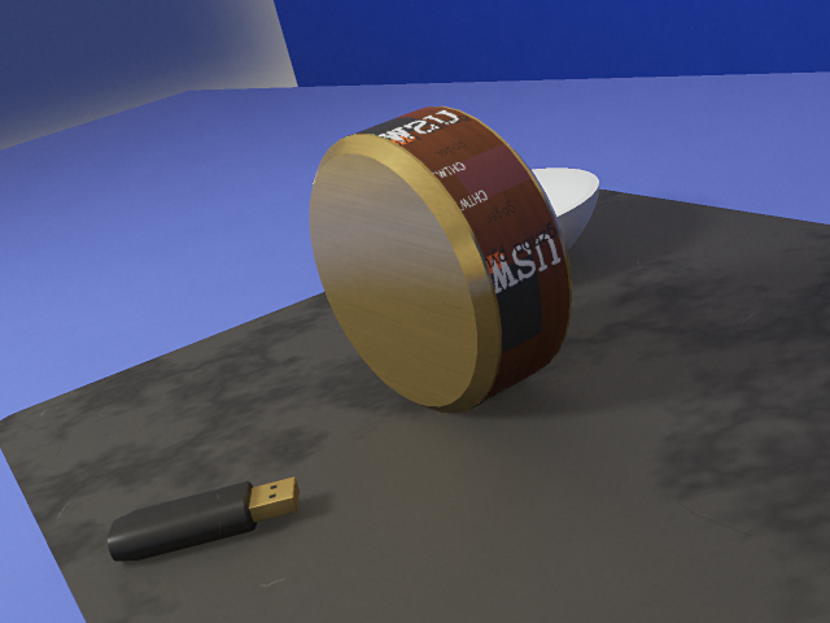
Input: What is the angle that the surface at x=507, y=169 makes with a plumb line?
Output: 40°
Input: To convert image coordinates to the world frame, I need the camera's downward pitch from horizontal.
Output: 18°
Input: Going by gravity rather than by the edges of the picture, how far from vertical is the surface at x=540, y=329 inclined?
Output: 23°
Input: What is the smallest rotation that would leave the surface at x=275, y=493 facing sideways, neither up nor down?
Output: 89°
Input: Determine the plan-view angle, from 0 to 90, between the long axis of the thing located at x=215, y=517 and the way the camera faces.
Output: 88°
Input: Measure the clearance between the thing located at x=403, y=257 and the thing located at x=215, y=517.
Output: 4.9 cm
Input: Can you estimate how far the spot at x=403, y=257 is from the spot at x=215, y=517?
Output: 8.5 cm
